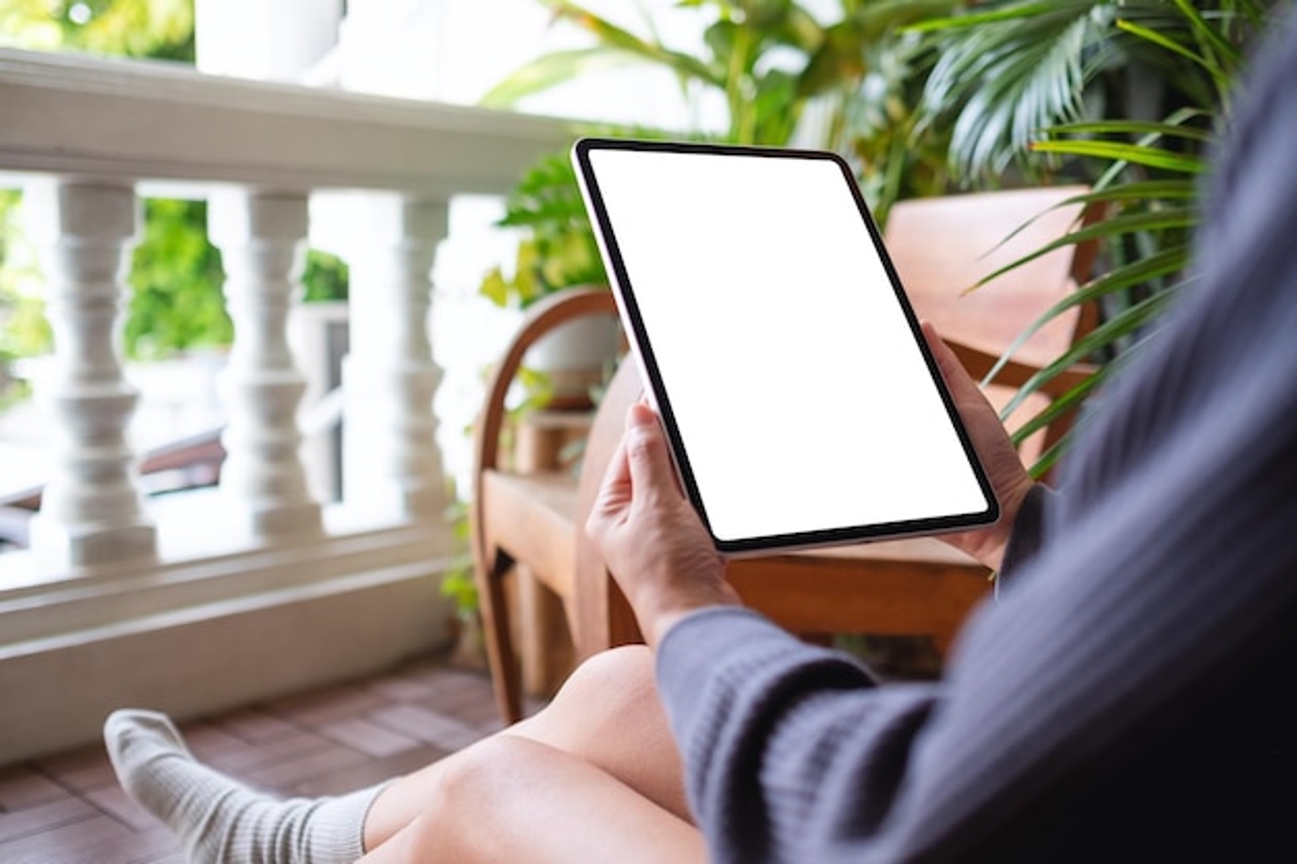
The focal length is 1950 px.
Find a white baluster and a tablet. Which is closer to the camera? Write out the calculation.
White baluster: pixel (85, 376), depth ≈ 212.5 cm
Tablet: pixel (780, 347), depth ≈ 125.0 cm
Depths: 125.0 < 212.5
Closer: tablet
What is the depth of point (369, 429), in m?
2.589
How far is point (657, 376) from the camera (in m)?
1.182
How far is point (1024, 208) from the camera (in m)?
1.992
